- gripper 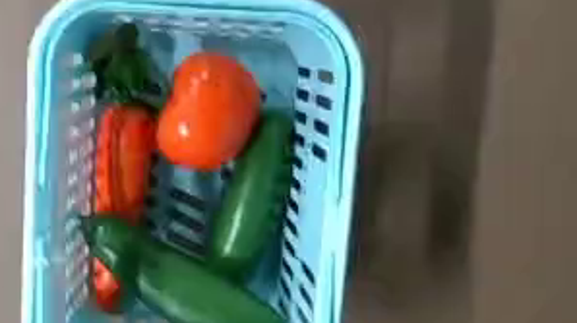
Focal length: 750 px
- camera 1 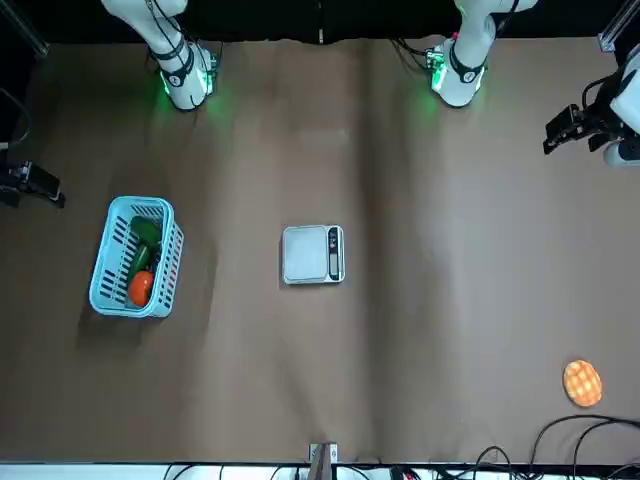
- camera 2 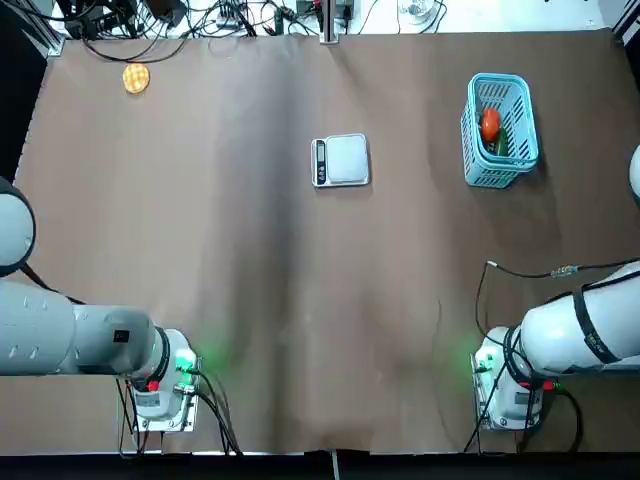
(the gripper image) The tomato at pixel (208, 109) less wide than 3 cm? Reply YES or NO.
NO
